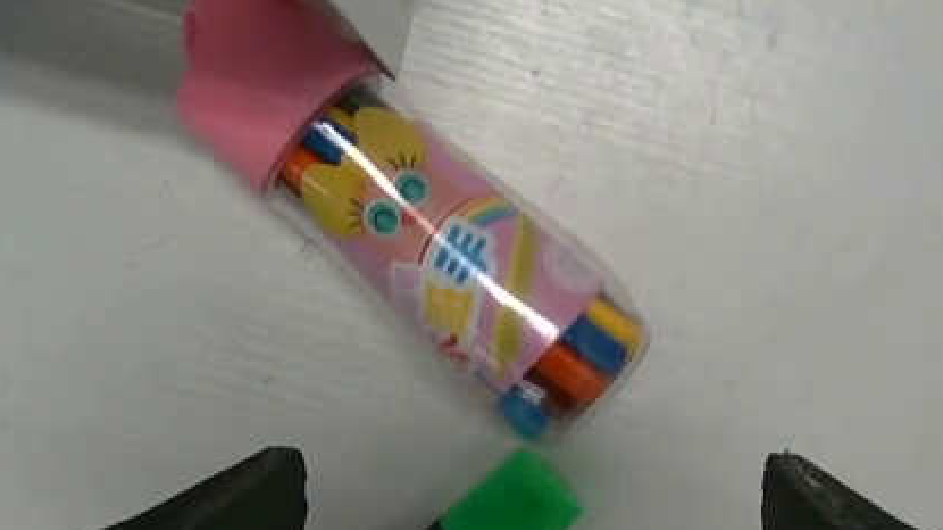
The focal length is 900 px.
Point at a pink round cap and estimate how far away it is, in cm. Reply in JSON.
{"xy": [271, 55], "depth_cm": 19.9}
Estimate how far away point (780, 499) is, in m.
0.134
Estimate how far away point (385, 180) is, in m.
0.203
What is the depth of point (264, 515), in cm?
13.3
